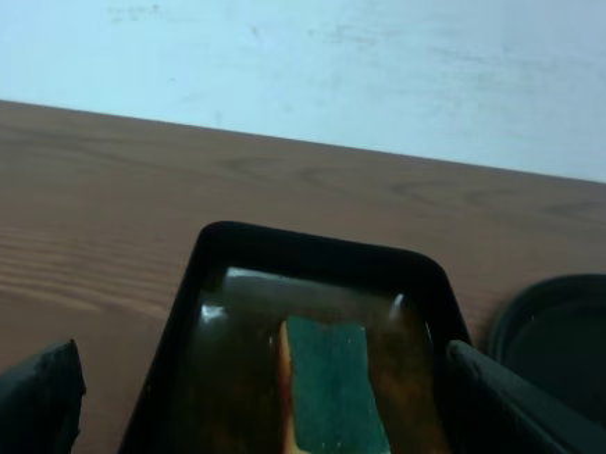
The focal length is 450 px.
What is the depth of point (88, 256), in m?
0.36
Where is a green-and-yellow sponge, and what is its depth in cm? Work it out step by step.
Location: (332, 378)
Endpoints: (291, 388), (370, 383)
Size in the image = sqrt((370 - 291)^2 + (388 - 383)^2) = 79 px
Physical size: about 4.6 cm
Distance from the camera = focal length * physical size / size in the image = 450 * 4.6 / 79 = 26.2 cm
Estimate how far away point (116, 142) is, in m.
0.54
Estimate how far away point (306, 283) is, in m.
0.37
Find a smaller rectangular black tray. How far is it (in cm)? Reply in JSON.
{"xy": [228, 253], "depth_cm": 36.4}
